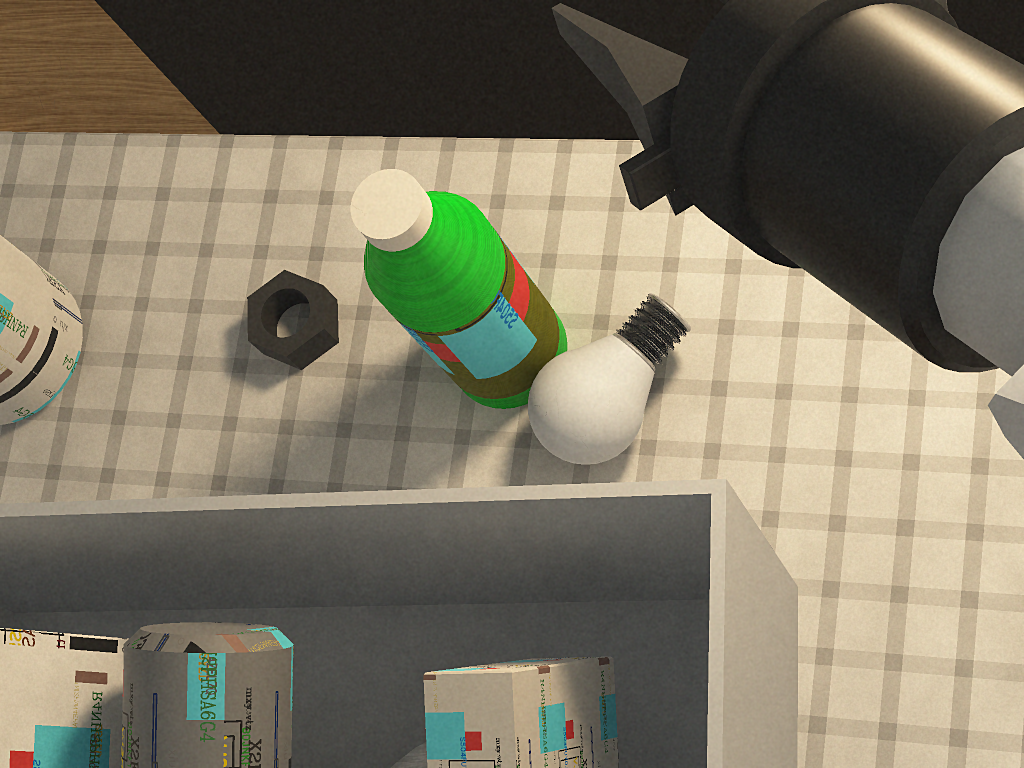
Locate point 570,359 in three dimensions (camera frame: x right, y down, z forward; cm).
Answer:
(2.6, -1.1, 96.9)

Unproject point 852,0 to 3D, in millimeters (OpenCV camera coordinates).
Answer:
(86, -96, 555)

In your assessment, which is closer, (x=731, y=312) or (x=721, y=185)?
(x=721, y=185)

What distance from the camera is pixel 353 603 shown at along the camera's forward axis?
3.287 ft

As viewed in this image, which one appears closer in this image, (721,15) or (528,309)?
(721,15)

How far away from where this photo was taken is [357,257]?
1068 millimetres

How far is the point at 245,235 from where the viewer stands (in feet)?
3.573

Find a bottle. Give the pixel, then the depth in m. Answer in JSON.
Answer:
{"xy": [455, 287], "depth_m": 0.901}

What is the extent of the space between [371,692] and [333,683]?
19 millimetres

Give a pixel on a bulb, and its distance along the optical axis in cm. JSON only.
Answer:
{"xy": [603, 386], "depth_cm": 96.0}

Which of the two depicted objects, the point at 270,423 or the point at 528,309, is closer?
the point at 528,309

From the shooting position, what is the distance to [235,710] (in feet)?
2.694

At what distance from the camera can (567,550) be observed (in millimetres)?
892

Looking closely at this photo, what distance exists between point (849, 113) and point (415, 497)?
344 millimetres

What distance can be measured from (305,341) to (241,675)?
0.251 meters

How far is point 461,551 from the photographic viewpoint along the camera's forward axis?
901 millimetres

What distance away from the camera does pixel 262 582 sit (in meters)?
0.970

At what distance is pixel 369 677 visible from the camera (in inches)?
39.16

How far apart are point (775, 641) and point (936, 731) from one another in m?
0.087
